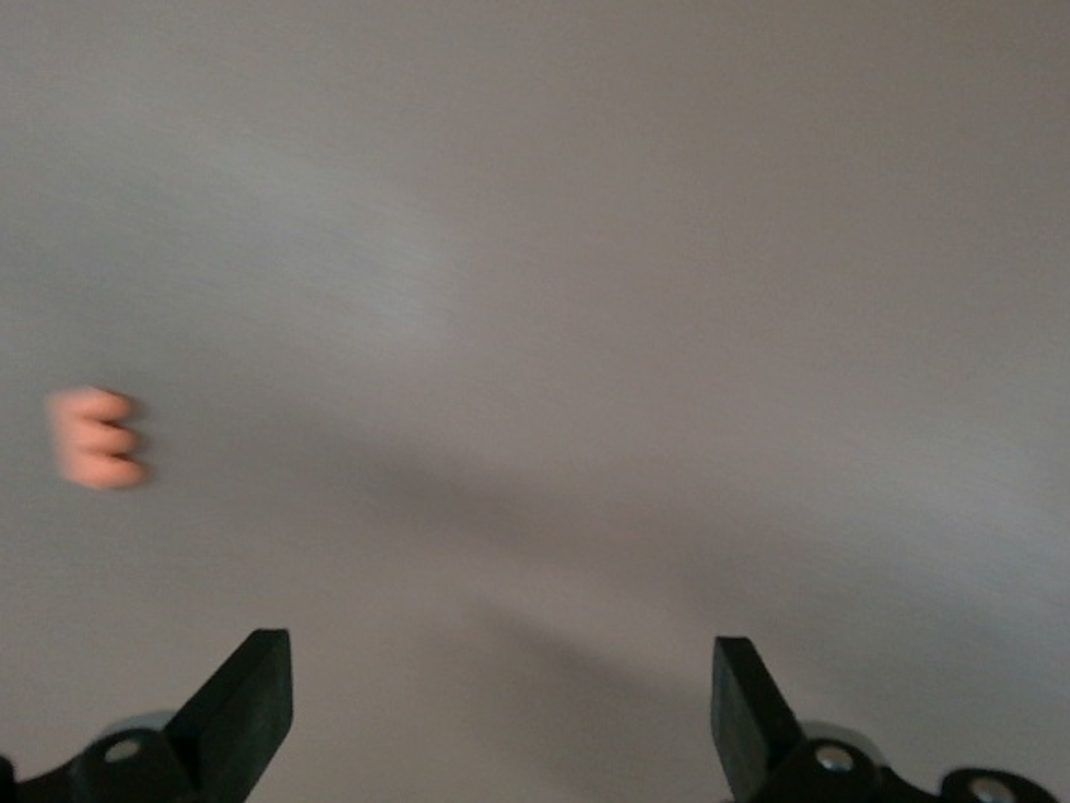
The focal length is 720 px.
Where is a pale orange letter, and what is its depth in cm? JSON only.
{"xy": [97, 437], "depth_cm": 24.5}
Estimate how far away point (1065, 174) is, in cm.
24.1
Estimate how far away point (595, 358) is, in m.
0.244
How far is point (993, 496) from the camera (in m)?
0.240
